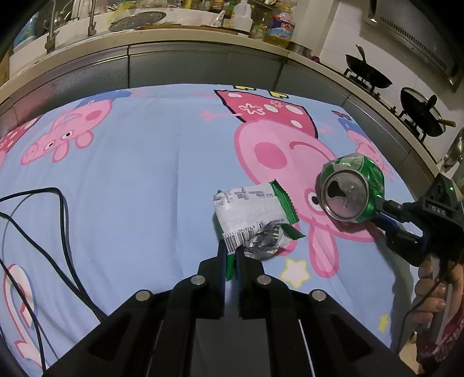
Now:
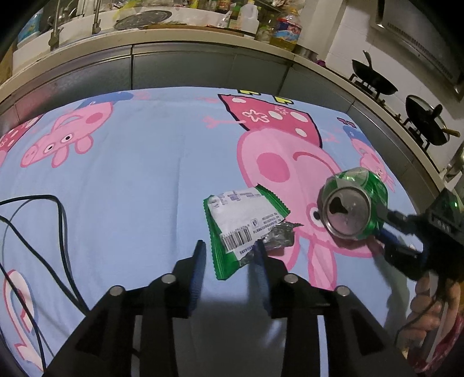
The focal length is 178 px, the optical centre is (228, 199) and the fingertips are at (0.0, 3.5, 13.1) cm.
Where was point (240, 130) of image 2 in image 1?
[237, 122]
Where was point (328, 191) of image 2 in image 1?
[325, 176]
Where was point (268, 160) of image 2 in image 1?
[265, 149]
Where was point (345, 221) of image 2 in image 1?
[344, 204]
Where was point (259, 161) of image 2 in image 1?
[256, 150]
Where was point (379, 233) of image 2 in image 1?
[378, 216]
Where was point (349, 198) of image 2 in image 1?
[346, 181]
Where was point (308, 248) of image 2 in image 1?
[309, 232]
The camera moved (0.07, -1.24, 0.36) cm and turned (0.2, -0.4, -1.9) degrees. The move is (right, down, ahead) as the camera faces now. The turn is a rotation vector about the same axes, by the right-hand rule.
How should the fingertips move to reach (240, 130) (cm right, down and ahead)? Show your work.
Match in image 1: (237, 122)
Lens distortion: small
With the camera's turn undone = (237, 122) rotated by (-0.2, 0.4, 1.9) degrees = (241, 123)
Disparity in y = 123 - 130 = -7 px, too small to triangulate
Estimated depth ≈ 23.1 cm
Right of the camera ≈ 1.6 cm
Down from the camera ≈ -9.4 cm
From the fingertips = (right, down, depth) - fingertips = (1.6, -9.4, 23.1) - (0.0, 3.5, 13.1) = (1.6, -12.9, 10.0) cm
Between the fingers? no
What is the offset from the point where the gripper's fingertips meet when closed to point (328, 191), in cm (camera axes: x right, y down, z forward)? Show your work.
Match in image 1: (325, 176)
Lens distortion: too large to triangulate
Estimated depth ≈ 16.1 cm
Right of the camera ≈ 10.1 cm
Down from the camera ≈ -0.7 cm
From the fingertips = (right, down, depth) - fingertips = (10.1, -0.7, 16.1) - (0.0, 3.5, 13.1) = (10.1, -4.2, 3.0) cm
Between the fingers? no
